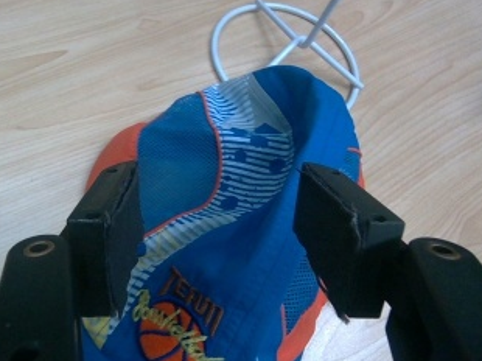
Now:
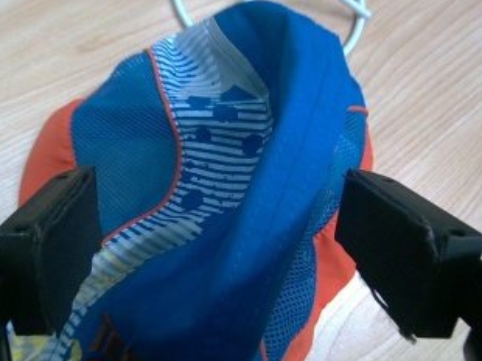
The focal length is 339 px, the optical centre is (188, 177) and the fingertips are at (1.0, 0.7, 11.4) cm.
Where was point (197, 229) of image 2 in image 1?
[235, 220]
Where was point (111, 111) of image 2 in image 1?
[171, 132]
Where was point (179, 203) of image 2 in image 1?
[219, 205]
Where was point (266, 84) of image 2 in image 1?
[290, 123]
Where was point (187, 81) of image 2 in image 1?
[228, 117]
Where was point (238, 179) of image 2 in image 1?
[266, 189]
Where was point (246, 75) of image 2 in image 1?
[275, 116]
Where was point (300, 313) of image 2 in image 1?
[310, 291]
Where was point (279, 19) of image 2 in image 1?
[303, 79]
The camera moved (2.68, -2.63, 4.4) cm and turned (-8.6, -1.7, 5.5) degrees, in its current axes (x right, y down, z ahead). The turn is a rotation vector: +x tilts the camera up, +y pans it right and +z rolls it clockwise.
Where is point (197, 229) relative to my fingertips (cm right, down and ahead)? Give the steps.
Same point in image 1: (235, 220)
Lens distortion: small
With the camera's turn undone = (235, 220) rotated by (8.6, 1.7, -5.5) degrees = (246, 164)
Disparity in y = 164 − 229 = -65 px
Pixels from centre = 164 − 177 = -13 px
Depth = (focal length × move down − pixels from centre × move ahead) / disparity = (339 × (-2.63) − (-13) × 4.4) / (-65) = (-891.57 − (-57.2)) / (-65) = -834.37 / (-65) = 12.8 cm
Right of the camera = (x − centre x) × depth / focal length = (197 − 188) × 12.8 / 339 = 0.3 cm
Down from the camera = (y − centre y) × depth / focal length = (229 − 177) × 12.8 / 339 = 2.0 cm
From the fingertips = (right, down, depth) − fingertips = (0.3, 2.0, 12.8) − (1.0, 0.7, 11.4) = (-0.7, 1.3, 1.4) cm
Between the fingers? maybe
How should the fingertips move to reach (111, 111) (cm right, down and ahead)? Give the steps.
Same point in image 1: (171, 132)
Lens distortion: small
With the camera's turn undone = (171, 132) rotated by (8.6, 1.7, -5.5) degrees = (174, 80)
Disparity in x = 174 − 111 = 63 px
Pixels from centre = 174 − 188 = -14 px
Depth = (focal length × move right − pixels from centre × move ahead) / disparity = (339 × 2.68 − (-14) × 4.4) / 63 = (908.52 − (-61.6)) / 63 = 970.12 / 63 = 15.4 cm
Right of the camera = (x − centre x) × depth / focal length = (111 − 188) × 15.4 / 339 = -3.5 cm
Down from the camera = (y − centre y) × depth / focal length = (111 − 177) × 15.4 / 339 = -3.0 cm
From the fingertips = (right, down, depth) − fingertips = (-3.5, -3.0, 15.4) − (1.0, 0.7, 11.4) = (-4.5, -3.7, 4.0) cm
Between the fingers? no
